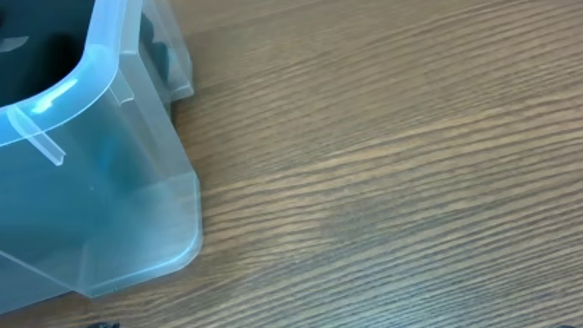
Need depth of the spot at <438, 130> from the camera.
Answer:
About 11.6 inches.
Camera-to-spot at <449, 319> range?
Answer:
About 8.3 inches.
Is it the spot at <248, 251> or the spot at <464, 68> that's closer to the camera?
Answer:
The spot at <248, 251>.
Estimate the true distance between the spot at <438, 130> and the spot at <511, 38>.
Answer:
About 4.5 inches.
Estimate the distance that separates the spot at <248, 251> and the spot at <449, 319>.
Answer:
About 4.8 inches.
Which of these is closer to the viewer: the spot at <511, 38> or the spot at <2, 259>?
Answer:
The spot at <2, 259>.
